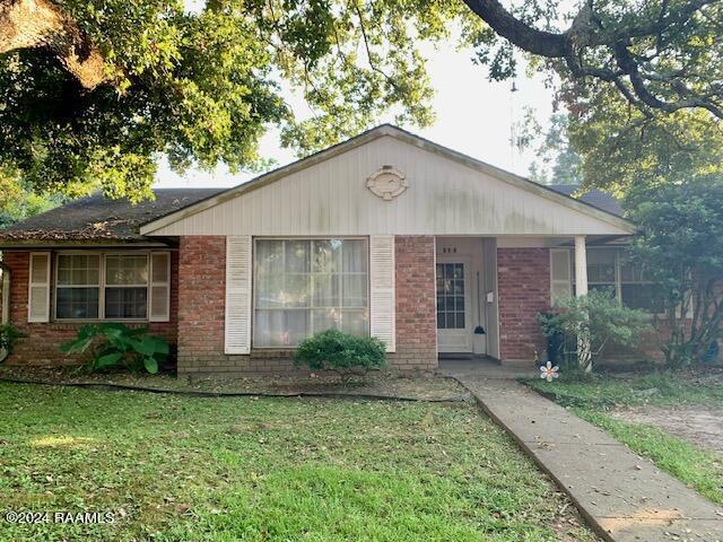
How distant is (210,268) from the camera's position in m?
9.32

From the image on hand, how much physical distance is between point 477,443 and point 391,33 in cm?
1110

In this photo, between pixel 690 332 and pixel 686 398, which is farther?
pixel 690 332

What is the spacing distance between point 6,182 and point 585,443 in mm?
22717

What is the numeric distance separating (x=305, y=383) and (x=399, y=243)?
3169 millimetres

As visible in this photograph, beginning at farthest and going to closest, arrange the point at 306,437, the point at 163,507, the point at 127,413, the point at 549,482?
the point at 127,413 → the point at 306,437 → the point at 549,482 → the point at 163,507

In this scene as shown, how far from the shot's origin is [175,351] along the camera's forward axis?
1045cm

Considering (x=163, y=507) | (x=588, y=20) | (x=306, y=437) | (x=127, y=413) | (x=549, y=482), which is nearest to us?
(x=163, y=507)

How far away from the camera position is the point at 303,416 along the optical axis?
21.3 feet

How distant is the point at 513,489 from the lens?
4070mm

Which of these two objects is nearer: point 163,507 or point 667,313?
point 163,507

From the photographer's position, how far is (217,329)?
924 centimetres

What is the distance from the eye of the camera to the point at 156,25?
6062 millimetres

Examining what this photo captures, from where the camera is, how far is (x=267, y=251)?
9.45m

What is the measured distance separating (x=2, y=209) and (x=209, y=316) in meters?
19.5

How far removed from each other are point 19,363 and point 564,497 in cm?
1136

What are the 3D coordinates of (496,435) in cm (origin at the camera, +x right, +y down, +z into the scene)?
(159, 193, 569)

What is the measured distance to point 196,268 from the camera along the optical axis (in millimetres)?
9320

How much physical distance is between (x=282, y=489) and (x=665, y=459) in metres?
3.75

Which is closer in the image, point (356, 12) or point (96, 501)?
point (96, 501)

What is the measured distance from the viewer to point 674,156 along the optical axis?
12.3 meters

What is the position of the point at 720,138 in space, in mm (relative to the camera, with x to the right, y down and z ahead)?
(9256, -3426, 12500)

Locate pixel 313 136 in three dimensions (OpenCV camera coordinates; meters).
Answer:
(-1.50, -4.22, 15.16)
